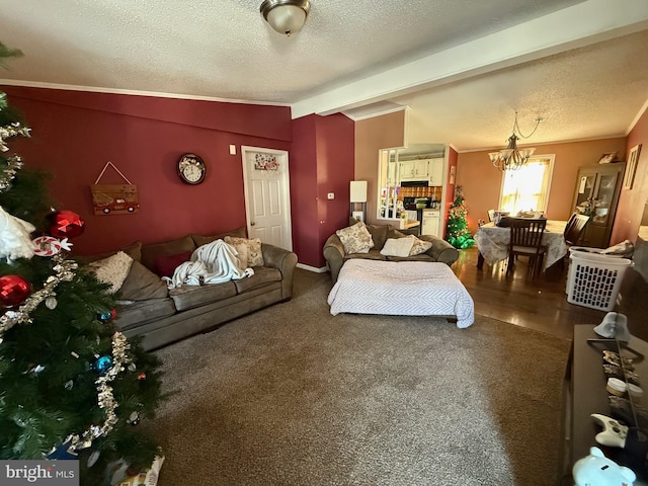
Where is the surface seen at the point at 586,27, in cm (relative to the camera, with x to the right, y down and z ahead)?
(182, -149, 179)

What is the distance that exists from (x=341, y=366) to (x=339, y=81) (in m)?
3.11

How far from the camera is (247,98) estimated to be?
352 centimetres

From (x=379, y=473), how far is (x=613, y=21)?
10.2 feet

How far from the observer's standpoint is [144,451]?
3.67 ft

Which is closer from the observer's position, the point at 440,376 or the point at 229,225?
the point at 440,376

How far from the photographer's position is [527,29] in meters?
2.00

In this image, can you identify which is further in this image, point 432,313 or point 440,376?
point 432,313

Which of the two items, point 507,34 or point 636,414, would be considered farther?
point 507,34

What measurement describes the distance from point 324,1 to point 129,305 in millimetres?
2742

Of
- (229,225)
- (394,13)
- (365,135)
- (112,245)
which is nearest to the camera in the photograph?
(394,13)

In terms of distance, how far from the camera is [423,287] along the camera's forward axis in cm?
267

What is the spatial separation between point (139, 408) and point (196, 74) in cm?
286

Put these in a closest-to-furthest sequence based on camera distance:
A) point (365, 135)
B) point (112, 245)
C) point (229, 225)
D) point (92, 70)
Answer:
1. point (92, 70)
2. point (112, 245)
3. point (229, 225)
4. point (365, 135)

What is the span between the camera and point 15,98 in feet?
7.49

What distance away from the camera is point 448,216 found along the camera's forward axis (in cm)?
645

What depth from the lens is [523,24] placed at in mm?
2002

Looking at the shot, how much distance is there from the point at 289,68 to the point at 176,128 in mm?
1585

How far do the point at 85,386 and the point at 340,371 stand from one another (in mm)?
1536

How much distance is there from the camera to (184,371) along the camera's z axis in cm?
204

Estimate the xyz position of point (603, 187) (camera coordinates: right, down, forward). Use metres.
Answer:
(5.18, -1.02, 4.78)

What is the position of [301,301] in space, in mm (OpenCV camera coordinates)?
(-289, 740, 3283)

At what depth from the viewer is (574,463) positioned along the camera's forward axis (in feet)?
3.10
